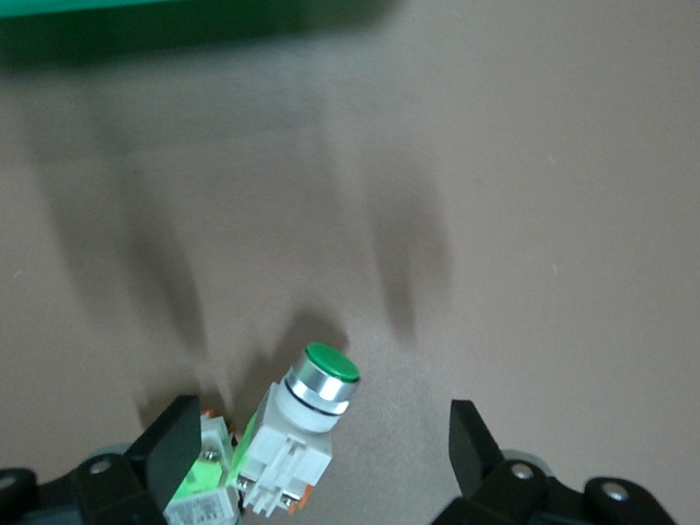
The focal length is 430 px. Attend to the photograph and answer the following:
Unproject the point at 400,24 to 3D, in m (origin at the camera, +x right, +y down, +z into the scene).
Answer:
(0.019, -0.097, 0.168)

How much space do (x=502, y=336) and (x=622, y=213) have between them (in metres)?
0.08

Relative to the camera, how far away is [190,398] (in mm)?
149

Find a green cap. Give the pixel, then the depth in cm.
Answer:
(334, 362), 17.0 cm

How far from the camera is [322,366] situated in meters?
0.16

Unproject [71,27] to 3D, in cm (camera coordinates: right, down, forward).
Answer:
(-10.6, -9.0, 15.8)

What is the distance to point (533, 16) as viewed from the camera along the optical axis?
0.17 m

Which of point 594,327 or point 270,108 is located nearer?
point 270,108

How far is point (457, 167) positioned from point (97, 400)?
187 mm

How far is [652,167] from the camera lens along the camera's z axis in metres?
0.19

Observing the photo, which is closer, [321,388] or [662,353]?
[321,388]

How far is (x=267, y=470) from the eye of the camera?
161 millimetres

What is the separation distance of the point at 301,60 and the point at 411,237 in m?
0.09

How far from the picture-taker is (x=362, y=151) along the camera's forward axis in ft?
0.58

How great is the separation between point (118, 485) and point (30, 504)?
20mm

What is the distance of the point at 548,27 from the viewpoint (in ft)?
0.57

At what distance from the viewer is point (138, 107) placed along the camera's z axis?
0.17 metres
